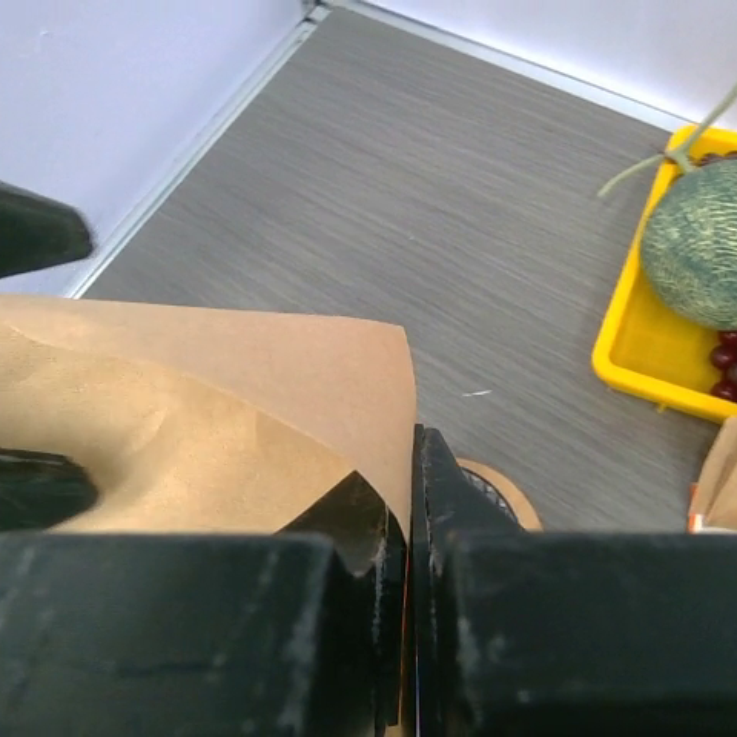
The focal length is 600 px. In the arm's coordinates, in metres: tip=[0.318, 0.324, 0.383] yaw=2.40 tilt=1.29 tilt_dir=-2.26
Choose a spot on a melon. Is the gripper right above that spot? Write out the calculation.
Melon: pixel (734, 238)
Spot straight below the gripper: (410, 440)
Gap right in the picture ~ 0.169 m
Gap up in the picture ~ 0.189 m
Picture right, in the arm's axes = (cos(yaw), sin(yaw)) = (cos(2.40), sin(2.40)) = (-0.737, 0.675)
Picture up, in the arm's axes = (-sin(yaw), cos(yaw)) = (-0.675, -0.737)
Move = gap right * picture right + gap up * picture up = 0.169 * (-0.737, 0.675) + 0.189 * (-0.675, -0.737) = (-0.252, -0.025) m
Goal = tip + move = (0.318, 0.324) + (-0.252, -0.025) = (0.066, 0.299) m
Length of the move = sqrt((-0.252)**2 + (-0.025)**2) = 0.253 m
Lined up (within 0.02 m)? 0.253 >= 0.02, so no
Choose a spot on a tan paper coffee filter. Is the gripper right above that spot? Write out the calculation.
Tan paper coffee filter: pixel (220, 421)
Spot straight below the gripper: (410, 440)
Gap right in the picture ~ -0.045 m
Gap up in the picture ~ 0.003 m
Picture right, in the arm's axes = (cos(yaw), sin(yaw)) = (cos(2.40), sin(2.40)) = (-0.737, 0.675)
Picture up, in the arm's axes = (-sin(yaw), cos(yaw)) = (-0.675, -0.737)
Move = gap right * picture right + gap up * picture up = -0.045 * (-0.737, 0.675) + 0.003 * (-0.675, -0.737) = (0.031, -0.033) m
Goal = tip + move = (0.318, 0.324) + (0.031, -0.033) = (0.349, 0.291) m
Length of the move = sqrt(0.031**2 + (-0.033)**2) = 0.045 m
Lined up (within 0.02 m)? 0.045 >= 0.02, so no
